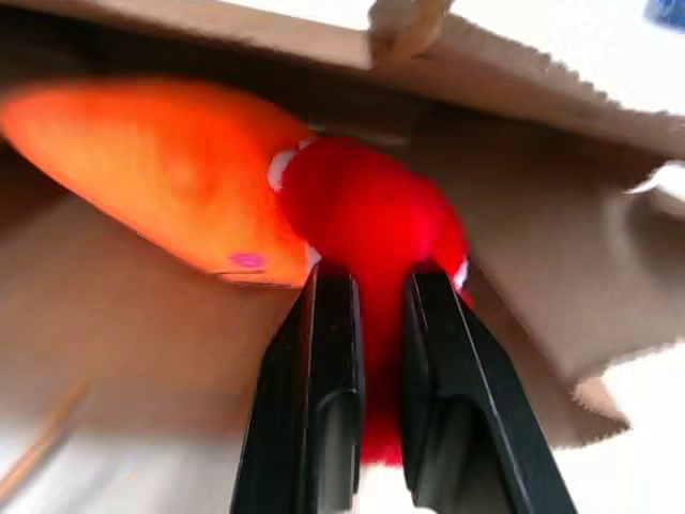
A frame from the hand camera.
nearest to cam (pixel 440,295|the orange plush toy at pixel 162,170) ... Pixel 440,295
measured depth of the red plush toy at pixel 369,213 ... 8.5 centimetres
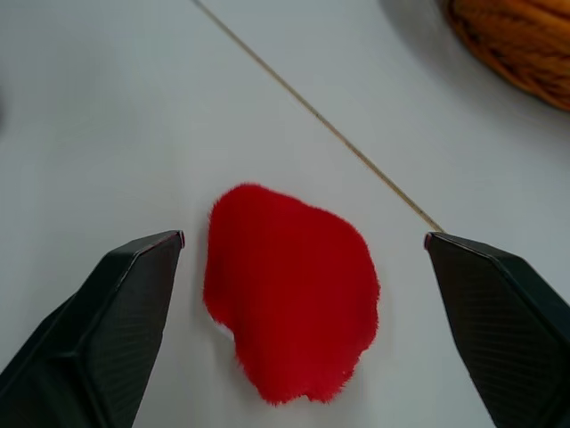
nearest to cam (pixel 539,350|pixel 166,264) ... Pixel 539,350
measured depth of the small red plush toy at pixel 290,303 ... 10.9 centimetres
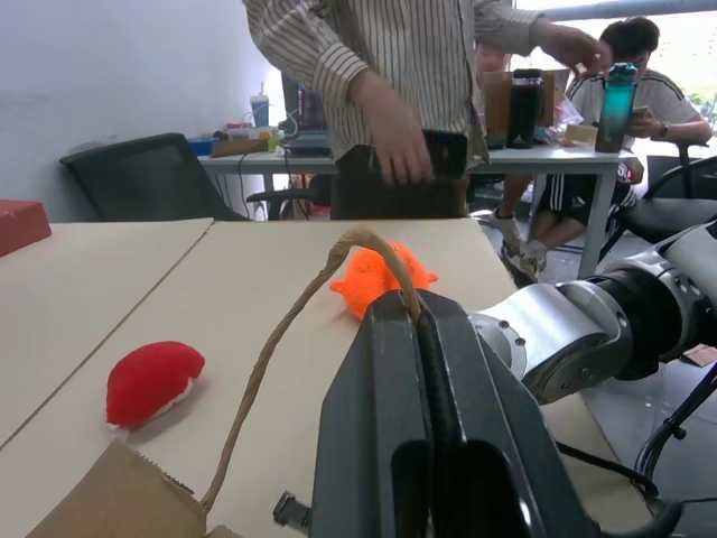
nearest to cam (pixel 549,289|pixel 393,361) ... Pixel 393,361
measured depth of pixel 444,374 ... 6.7 centimetres
